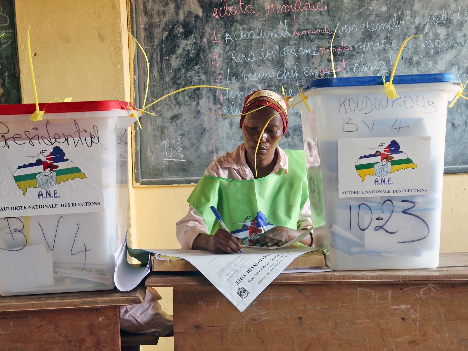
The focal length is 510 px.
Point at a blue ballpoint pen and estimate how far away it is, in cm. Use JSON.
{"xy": [220, 220], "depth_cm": 141.8}
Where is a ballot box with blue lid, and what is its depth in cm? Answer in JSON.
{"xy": [376, 167], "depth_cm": 106.9}
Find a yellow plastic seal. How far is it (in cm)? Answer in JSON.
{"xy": [37, 112], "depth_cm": 102.8}
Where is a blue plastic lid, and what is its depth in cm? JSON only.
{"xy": [380, 81], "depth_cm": 105.2}
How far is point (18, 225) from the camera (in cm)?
105.6
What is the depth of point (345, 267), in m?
1.091
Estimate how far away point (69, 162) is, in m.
1.054
